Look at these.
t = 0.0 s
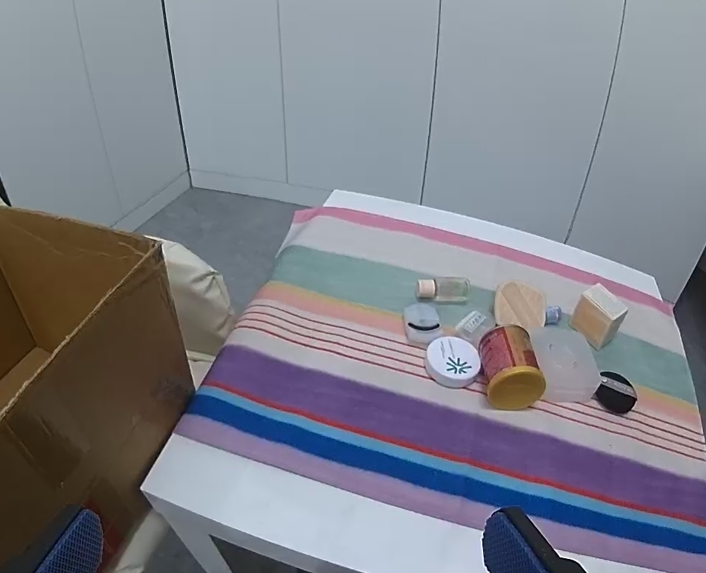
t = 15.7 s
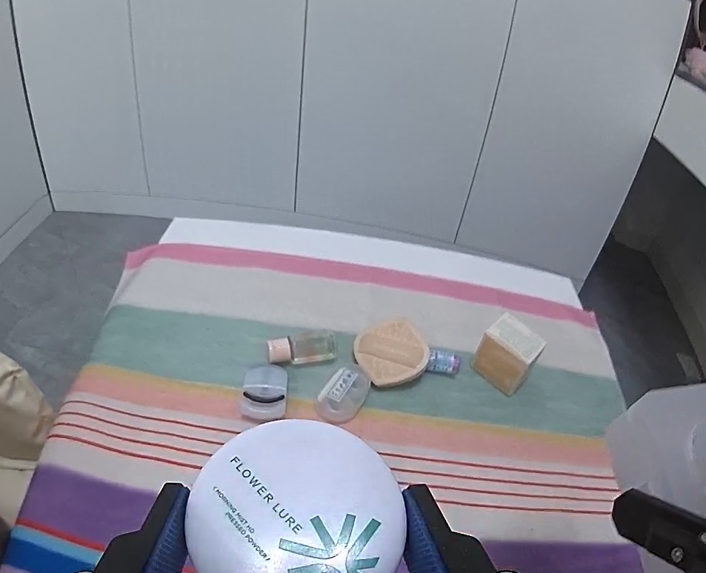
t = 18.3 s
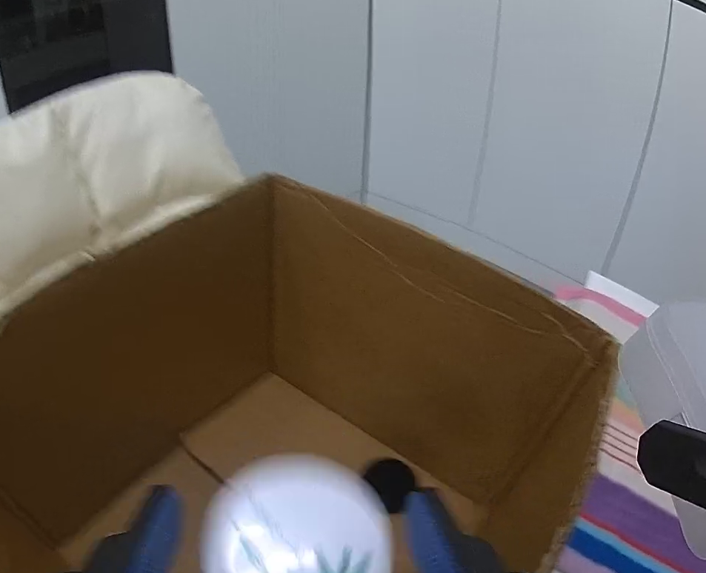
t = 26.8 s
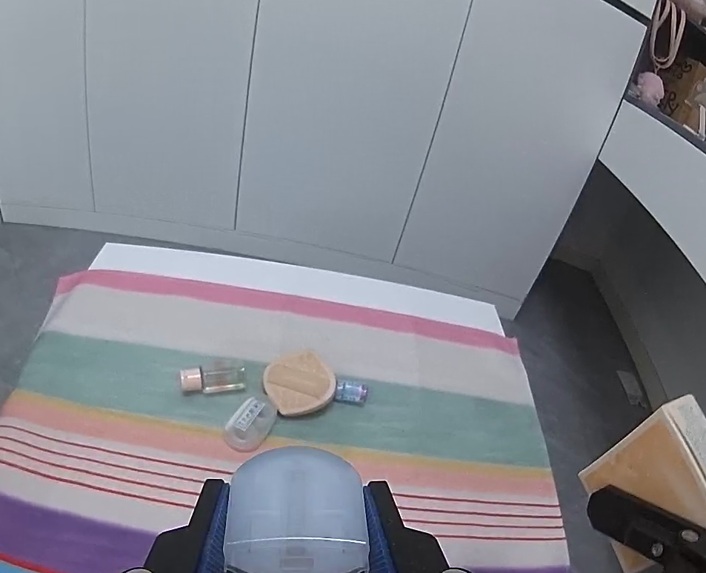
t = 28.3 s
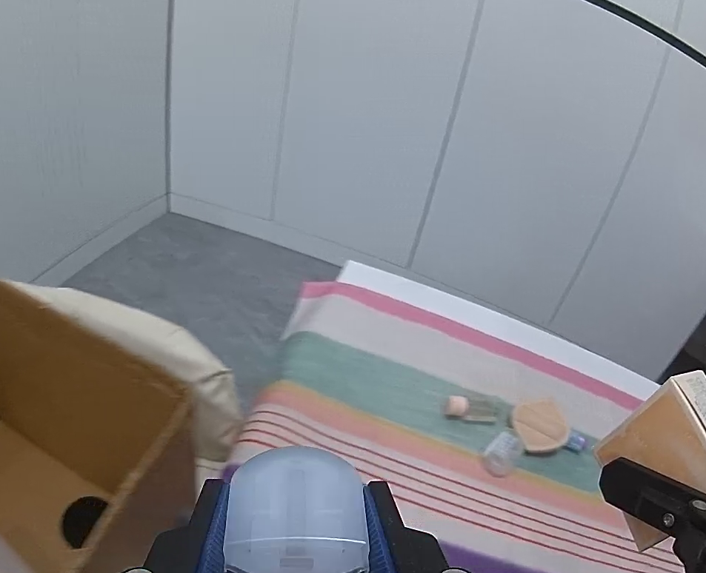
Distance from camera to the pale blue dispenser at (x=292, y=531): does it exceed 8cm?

yes

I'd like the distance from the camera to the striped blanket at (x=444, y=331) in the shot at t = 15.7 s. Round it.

46cm

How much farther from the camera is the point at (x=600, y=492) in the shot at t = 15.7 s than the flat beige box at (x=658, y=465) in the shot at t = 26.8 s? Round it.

21cm

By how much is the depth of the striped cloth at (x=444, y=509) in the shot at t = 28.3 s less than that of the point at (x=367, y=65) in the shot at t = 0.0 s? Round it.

85cm

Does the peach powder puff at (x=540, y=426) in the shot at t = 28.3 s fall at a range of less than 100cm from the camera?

yes

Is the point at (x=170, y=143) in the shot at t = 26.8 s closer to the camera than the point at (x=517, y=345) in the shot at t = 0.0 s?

no

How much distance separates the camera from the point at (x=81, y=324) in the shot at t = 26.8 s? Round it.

42cm

